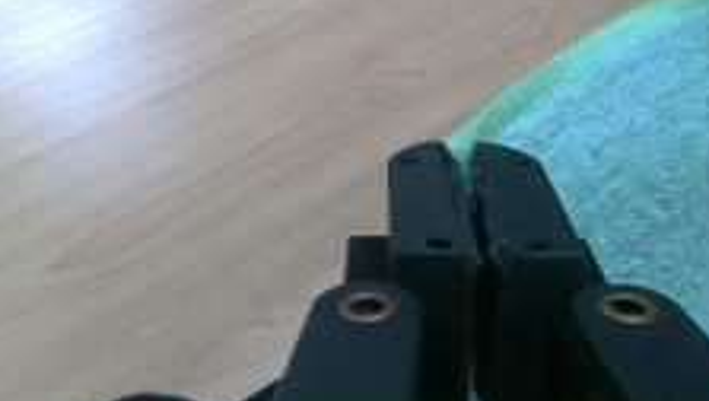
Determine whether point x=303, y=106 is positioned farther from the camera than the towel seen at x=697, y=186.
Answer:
yes
